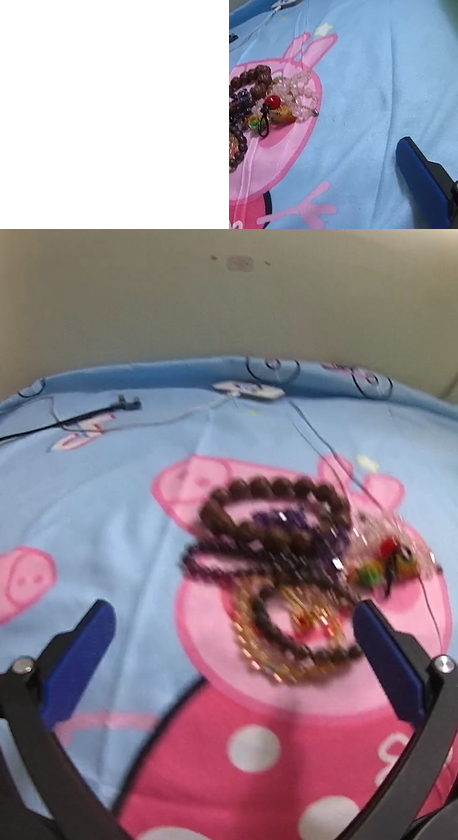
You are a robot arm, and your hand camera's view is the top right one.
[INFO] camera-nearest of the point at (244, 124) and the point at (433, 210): The point at (433, 210)
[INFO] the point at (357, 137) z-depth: 15 centimeters
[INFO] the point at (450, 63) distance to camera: 14 centimeters
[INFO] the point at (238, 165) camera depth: 18 centimeters
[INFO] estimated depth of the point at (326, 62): 22 centimeters
